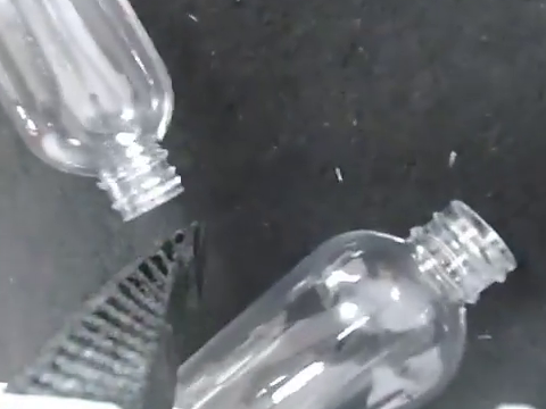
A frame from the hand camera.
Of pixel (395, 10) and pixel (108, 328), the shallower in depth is pixel (108, 328).
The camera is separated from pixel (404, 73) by 0.127 m.
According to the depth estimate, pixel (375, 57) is 0.128 m from the camera.
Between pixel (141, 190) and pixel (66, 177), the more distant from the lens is pixel (66, 177).
